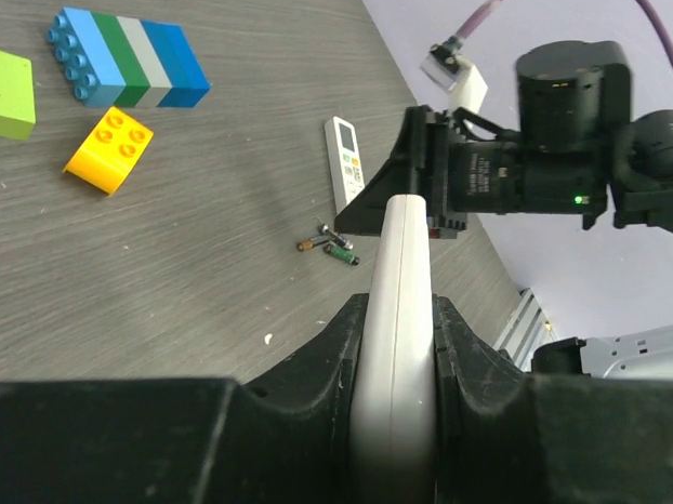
The white remote control and the light green block @ column 4, row 84: which one is nearer to the camera?
Answer:
The light green block
What's your best estimate of how long the orange block @ column 106, row 157 is? Give it in centimetres. Roughly is fine.
Answer:
Around 6 centimetres
How far from the white remote control @ column 339, row 130 is the orange block @ column 106, row 157? Give it in centimetres. Roughly is fine.
Answer:
Around 30 centimetres
From where this photo was taken, how far away is the orange block @ column 106, row 157? Give it in centimetres. Roughly is fine.
Answer:
Around 31 centimetres
